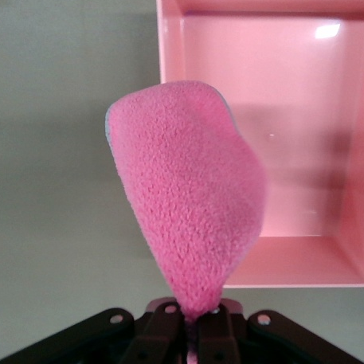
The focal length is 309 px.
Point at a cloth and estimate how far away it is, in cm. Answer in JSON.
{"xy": [192, 212], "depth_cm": 12.8}
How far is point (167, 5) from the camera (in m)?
0.287
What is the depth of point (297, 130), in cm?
40.1
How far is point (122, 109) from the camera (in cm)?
15.6
